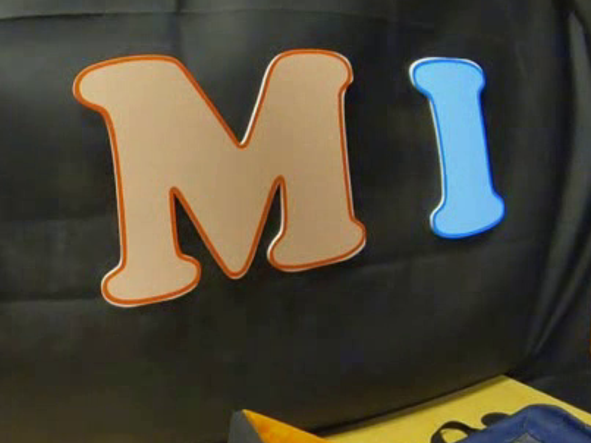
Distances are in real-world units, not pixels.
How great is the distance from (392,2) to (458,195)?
1.084ft

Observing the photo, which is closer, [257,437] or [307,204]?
[257,437]

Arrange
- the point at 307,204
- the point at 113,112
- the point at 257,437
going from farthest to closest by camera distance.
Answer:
1. the point at 307,204
2. the point at 113,112
3. the point at 257,437

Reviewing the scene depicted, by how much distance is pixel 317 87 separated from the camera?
0.58 meters

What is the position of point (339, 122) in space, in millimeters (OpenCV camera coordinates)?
(63, -142, 603)

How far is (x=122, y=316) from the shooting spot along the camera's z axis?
1.780 ft

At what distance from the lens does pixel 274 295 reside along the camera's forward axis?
60.8cm

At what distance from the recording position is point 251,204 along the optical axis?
564mm

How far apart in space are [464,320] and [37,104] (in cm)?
73.9

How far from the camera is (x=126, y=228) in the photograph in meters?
0.51

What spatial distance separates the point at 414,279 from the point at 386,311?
0.07 metres

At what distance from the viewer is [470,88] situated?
0.69m

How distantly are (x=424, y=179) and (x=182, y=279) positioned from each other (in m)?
0.38

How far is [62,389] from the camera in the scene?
548 mm

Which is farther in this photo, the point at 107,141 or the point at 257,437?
the point at 107,141

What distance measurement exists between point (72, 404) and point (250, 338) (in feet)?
0.89

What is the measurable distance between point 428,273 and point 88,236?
0.49 meters

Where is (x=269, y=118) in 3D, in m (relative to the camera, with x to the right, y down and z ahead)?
(-0.027, -0.140, 0.560)

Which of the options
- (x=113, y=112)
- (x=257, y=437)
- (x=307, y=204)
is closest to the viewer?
(x=257, y=437)

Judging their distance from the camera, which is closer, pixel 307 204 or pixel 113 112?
pixel 113 112

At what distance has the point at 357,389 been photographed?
71.3 cm

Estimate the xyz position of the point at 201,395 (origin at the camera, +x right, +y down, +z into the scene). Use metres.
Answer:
(-0.115, 0.278, 0.614)

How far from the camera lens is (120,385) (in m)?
0.57
